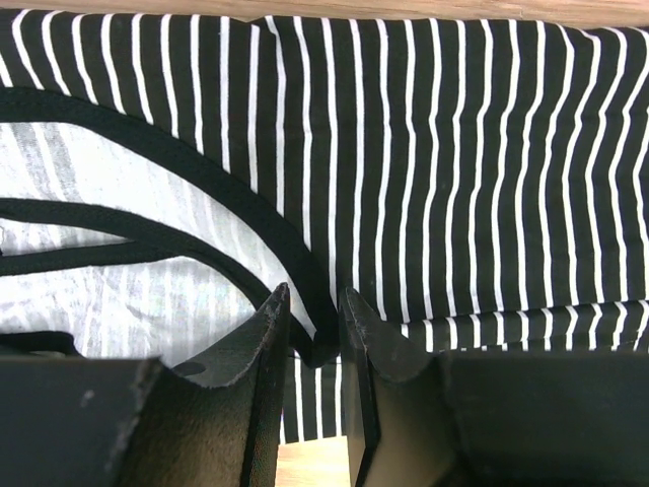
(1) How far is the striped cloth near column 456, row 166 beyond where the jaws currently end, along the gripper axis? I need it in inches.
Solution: 1.8in.
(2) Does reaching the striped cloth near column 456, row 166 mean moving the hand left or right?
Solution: Right.
